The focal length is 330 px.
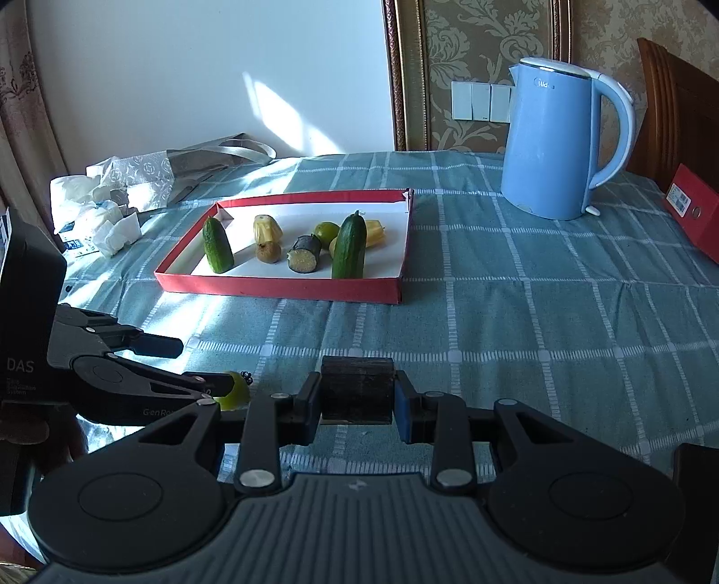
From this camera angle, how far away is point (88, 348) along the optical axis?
15.6 centimetres

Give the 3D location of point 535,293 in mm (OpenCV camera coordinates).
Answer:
(196, -6, 331)

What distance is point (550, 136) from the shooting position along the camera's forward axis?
36.7 centimetres

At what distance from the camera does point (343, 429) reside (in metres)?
0.255

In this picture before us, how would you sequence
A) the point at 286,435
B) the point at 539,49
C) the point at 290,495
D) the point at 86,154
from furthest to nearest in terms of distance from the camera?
the point at 86,154
the point at 539,49
the point at 286,435
the point at 290,495

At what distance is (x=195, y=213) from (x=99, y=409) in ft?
1.683

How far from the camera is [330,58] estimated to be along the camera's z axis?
651mm

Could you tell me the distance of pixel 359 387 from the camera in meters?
0.129

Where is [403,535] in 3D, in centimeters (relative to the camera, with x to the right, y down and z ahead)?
(0.8, 3.7, 4.3)

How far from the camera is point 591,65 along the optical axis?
1.645ft

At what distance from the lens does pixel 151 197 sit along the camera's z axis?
1.904ft

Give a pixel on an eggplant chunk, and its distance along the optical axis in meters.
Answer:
(357, 389), 0.128 meters

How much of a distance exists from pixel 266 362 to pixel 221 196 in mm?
420

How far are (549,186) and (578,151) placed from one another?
0.233ft

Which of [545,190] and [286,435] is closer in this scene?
[286,435]

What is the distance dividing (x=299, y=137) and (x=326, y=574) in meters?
0.923

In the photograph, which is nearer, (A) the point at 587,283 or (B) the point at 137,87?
(A) the point at 587,283

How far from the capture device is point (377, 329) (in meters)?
0.324
